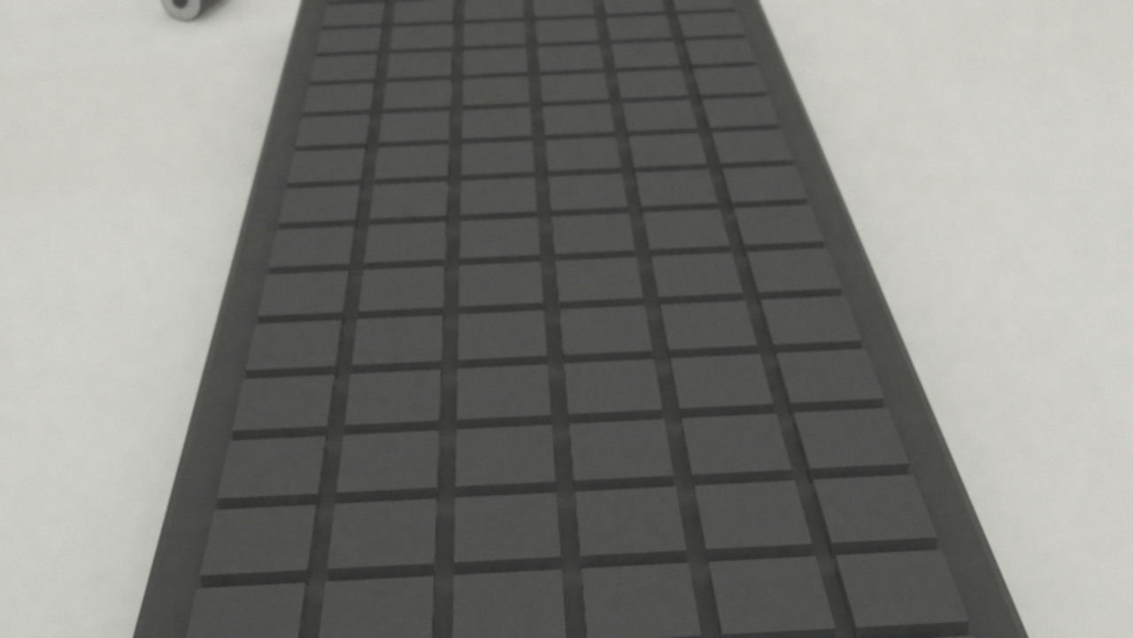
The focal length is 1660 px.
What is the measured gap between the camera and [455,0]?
466 millimetres

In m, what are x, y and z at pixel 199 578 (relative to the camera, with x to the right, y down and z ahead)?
(-0.056, 0.039, 0.252)

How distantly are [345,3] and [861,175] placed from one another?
156 mm

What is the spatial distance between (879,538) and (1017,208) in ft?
0.495

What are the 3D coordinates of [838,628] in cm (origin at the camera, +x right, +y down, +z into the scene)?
(3.9, 4.4, 23.8)

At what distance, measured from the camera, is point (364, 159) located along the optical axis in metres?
0.373

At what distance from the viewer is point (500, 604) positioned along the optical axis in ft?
0.788

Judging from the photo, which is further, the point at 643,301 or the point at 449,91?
the point at 449,91

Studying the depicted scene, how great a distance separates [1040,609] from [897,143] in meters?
0.173

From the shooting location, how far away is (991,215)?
0.376 meters

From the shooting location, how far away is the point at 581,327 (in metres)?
0.306

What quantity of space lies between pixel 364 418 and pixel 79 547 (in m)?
0.053

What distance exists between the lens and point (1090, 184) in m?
0.388

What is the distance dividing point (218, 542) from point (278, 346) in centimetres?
5.7

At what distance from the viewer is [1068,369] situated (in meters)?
0.320

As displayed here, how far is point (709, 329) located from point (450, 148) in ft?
0.337

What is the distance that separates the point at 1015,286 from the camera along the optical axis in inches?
13.71

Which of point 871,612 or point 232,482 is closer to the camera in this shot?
point 871,612

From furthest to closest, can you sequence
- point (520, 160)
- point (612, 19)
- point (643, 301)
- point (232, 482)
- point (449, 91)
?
point (612, 19), point (449, 91), point (520, 160), point (643, 301), point (232, 482)

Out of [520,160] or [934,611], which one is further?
[520,160]

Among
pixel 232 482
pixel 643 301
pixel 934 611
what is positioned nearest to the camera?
pixel 934 611

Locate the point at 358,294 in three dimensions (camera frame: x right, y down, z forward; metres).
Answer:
(-0.041, -0.005, 0.325)

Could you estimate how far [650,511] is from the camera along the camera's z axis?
25.8 centimetres
